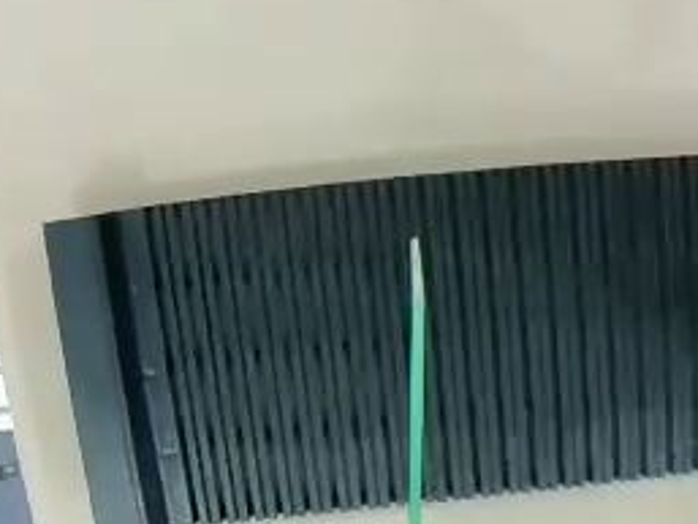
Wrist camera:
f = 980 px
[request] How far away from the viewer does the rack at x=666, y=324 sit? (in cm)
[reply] Estimated at 51.2cm.
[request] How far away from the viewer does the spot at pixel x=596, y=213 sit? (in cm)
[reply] Estimated at 50.6cm.
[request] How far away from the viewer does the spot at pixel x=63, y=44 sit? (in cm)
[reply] Estimated at 51.8cm.
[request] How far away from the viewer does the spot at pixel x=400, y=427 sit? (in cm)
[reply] Estimated at 51.8cm.
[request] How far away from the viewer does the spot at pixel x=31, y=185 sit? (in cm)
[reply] Estimated at 52.5cm.
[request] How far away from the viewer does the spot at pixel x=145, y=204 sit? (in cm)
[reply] Estimated at 52.7cm.
